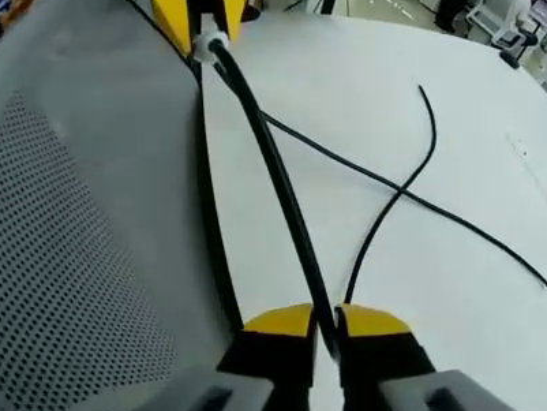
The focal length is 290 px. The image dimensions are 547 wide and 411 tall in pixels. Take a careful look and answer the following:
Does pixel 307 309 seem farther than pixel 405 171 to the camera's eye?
No

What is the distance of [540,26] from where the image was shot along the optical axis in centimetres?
175.6

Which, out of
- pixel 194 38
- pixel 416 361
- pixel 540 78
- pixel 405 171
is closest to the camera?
pixel 416 361

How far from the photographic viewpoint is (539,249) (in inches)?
12.03

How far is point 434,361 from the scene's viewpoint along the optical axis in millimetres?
231

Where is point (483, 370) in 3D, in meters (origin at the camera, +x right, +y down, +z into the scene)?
(0.220, 0.197, 0.220)

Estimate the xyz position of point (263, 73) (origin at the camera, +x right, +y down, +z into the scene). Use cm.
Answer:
(-2.2, -21.3, 43.4)

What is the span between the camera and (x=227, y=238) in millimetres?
286

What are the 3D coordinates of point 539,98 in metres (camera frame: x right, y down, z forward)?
(0.881, -0.350, 0.606)

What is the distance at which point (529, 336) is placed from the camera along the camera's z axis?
23.6 centimetres

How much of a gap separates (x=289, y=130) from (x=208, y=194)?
0.136m

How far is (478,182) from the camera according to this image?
36.2cm

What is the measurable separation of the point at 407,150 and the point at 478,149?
166 mm

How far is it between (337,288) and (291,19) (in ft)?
1.906

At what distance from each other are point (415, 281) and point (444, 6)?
401.1cm

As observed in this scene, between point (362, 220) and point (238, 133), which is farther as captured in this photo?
point (238, 133)

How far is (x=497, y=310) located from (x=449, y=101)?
1.352ft

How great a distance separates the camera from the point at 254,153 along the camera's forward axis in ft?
1.133

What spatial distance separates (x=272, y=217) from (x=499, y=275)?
0.304 metres

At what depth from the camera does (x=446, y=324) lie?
0.825 ft

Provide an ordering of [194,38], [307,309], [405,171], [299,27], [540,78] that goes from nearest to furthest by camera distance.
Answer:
1. [307,309]
2. [194,38]
3. [405,171]
4. [299,27]
5. [540,78]

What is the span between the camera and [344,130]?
38.2 cm

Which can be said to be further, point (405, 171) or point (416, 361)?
point (405, 171)
